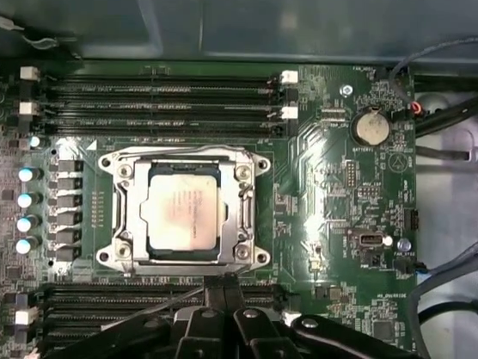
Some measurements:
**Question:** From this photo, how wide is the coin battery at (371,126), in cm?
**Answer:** 2.4 cm

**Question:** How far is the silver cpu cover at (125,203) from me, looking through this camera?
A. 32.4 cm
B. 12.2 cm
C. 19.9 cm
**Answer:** C. 19.9 cm

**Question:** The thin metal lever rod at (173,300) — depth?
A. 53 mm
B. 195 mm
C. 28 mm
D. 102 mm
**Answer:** B. 195 mm

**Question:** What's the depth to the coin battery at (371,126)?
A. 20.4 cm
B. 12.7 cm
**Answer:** A. 20.4 cm

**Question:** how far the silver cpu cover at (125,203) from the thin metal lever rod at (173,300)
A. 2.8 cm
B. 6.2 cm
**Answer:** B. 6.2 cm

